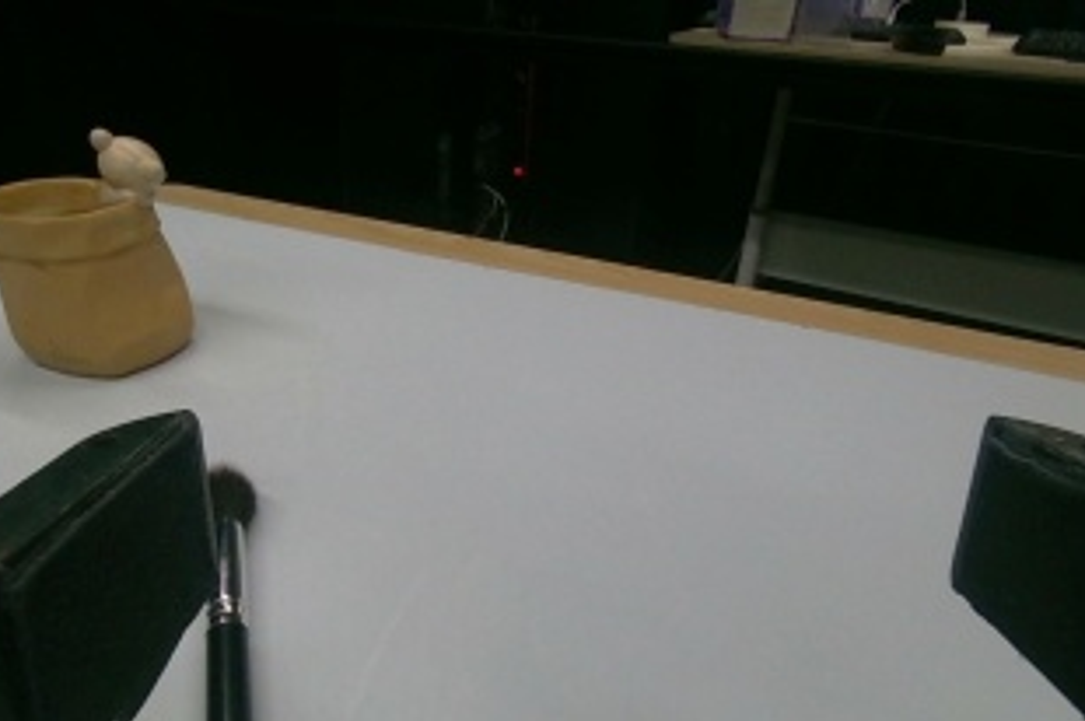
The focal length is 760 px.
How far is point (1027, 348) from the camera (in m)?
0.45
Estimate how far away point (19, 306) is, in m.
0.35
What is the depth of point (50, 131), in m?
1.05
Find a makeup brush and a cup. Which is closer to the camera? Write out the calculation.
Makeup brush: at (229, 715), depth ≈ 19.5 cm
Cup: at (96, 302), depth ≈ 34.4 cm
Depths: 19.5 < 34.4
Answer: makeup brush
